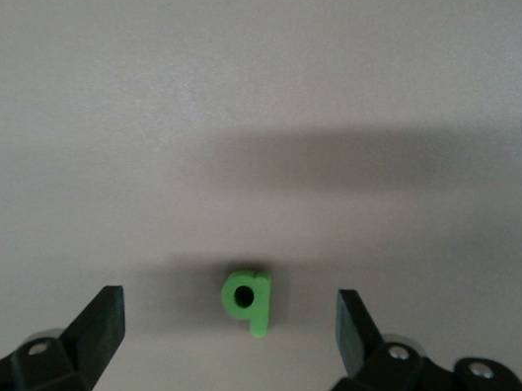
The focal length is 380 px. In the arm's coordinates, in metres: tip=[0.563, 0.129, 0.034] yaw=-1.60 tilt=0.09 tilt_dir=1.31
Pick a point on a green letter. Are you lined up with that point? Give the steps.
Green letter: at (249, 298)
Spot straight below the gripper: (239, 282)
Offset right in the image ≈ 0.003 m
Offset up in the image ≈ -0.011 m
Image right, in the arm's axes = (cos(yaw), sin(yaw)) = (cos(-1.60), sin(-1.60)) = (-0.029, -1.000)
Image up, in the arm's axes = (-sin(yaw), cos(yaw)) = (1.000, -0.029)
Move = offset right × image right + offset up × image up = 0.003 × (-0.029, -1.000) + (-0.011) × (1.000, -0.029) = (-0.011, -0.003) m
Target = tip + move = (0.563, 0.129) + (-0.011, -0.003) = (0.552, 0.126) m
Distance to move = √((-0.011)² + (-0.003)²) = 0.011 m
Lined up (within 0.02 m)? 0.011 < 0.02, so yes
